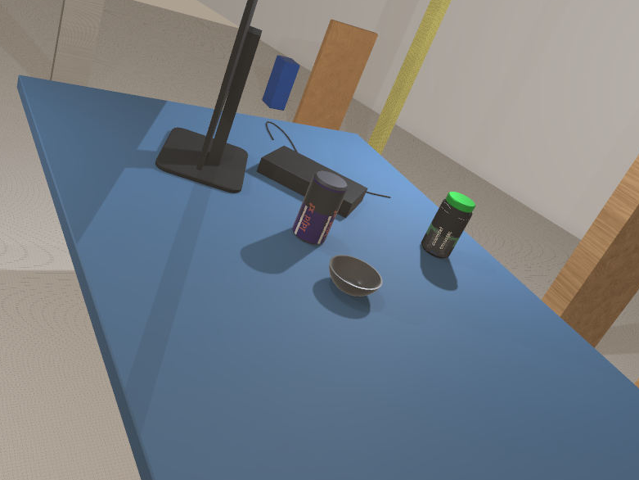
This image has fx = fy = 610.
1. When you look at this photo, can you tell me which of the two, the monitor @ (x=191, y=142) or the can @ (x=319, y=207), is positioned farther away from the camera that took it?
the monitor
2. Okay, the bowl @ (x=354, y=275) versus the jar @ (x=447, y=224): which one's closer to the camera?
the bowl
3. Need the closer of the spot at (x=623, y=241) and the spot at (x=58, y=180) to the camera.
the spot at (x=58, y=180)
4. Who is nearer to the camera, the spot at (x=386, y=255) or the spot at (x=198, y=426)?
the spot at (x=198, y=426)
